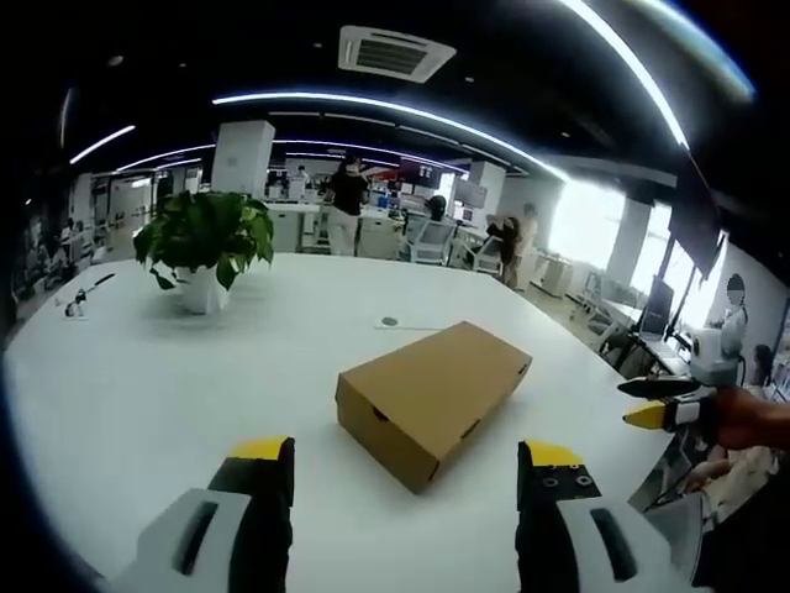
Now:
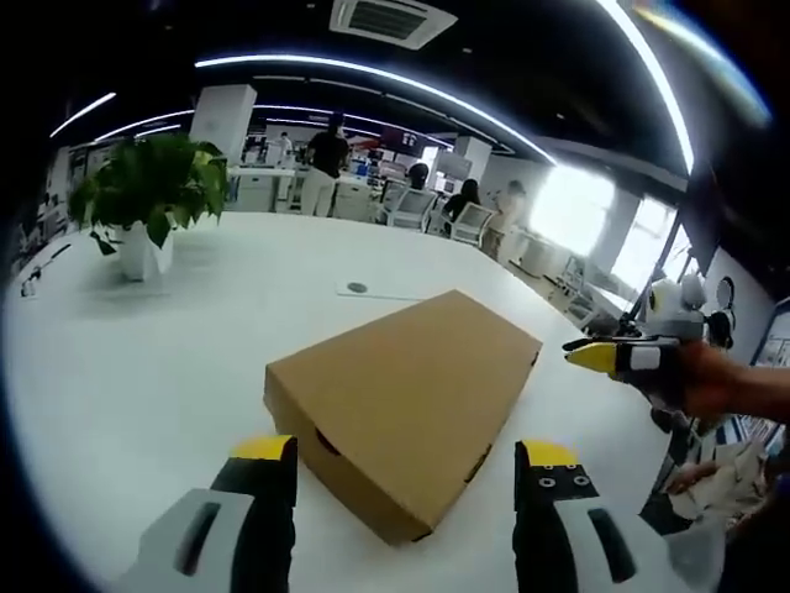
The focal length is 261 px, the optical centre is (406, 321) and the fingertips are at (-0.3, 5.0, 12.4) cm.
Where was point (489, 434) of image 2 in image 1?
[480, 413]
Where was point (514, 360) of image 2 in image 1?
[504, 369]
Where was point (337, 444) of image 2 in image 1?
[386, 415]
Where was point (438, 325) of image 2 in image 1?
[450, 348]
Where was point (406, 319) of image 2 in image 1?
[428, 345]
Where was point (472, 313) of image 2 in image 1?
[476, 338]
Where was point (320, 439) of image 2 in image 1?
[375, 413]
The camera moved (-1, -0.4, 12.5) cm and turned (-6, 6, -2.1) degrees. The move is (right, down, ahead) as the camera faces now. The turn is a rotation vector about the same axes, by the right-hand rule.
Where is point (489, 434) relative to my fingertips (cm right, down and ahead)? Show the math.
Same point in image 1: (480, 413)
Lens distortion: small
Without the rotation = (480, 413) rotated by (6, -6, 2.1) degrees = (447, 384)
Disparity in y = 384 − 434 = -50 px
Pixels from centre = 384 − 321 = 63 px
Depth = (focal length × move down − pixels from centre × move ahead) ÷ disparity = (261 × (-0.4) − 63 × 12.5) ÷ (-50) = (-104.4 − 787.5) ÷ (-50) = -891.9 ÷ (-50) = 17.8 cm
Right of the camera ≈ 6.3 cm
Down from the camera ≈ 8.5 cm
Offset = (right, down, depth) − fingertips = (6.3, 8.5, 17.8) − (-0.3, 5.0, 12.4) = (6.6, 3.5, 5.4) cm
If I closed now, would that point be between the fingertips? no
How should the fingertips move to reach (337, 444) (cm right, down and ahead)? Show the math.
Same point in image 1: (386, 415)
Lens distortion: too large to triangulate
Depth ≈ 13.8 cm
Right of the camera ≈ -4.1 cm
Down from the camera ≈ 7.2 cm
Offset = (right, down, depth) − fingertips = (-4.1, 7.2, 13.8) − (-0.3, 5.0, 12.4) = (-3.8, 2.2, 1.4) cm
If I closed now, would that point be between the fingertips? no
